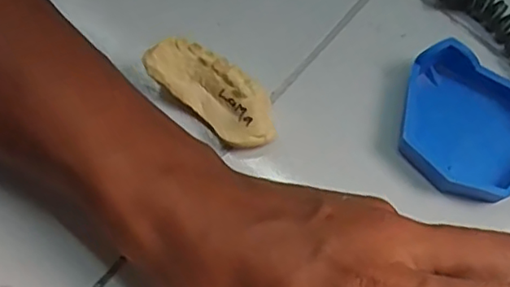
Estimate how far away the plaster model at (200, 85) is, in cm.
30.3
